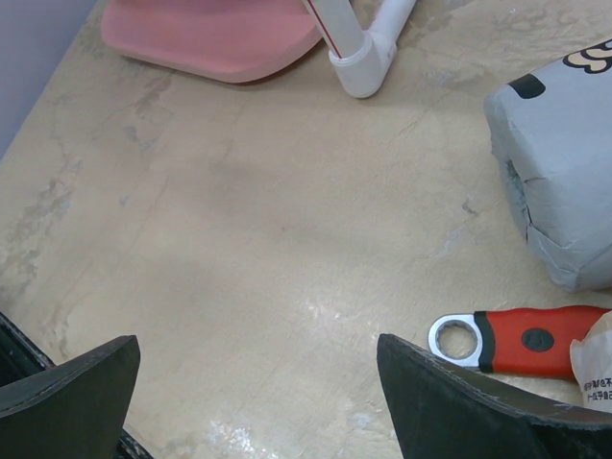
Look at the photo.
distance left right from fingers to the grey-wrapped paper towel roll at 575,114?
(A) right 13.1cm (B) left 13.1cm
(A)
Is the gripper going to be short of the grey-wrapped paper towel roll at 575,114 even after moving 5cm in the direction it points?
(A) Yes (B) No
(A)
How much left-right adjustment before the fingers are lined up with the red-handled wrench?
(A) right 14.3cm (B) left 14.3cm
(A)
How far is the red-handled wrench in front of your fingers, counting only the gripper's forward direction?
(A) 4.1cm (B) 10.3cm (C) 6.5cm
(A)
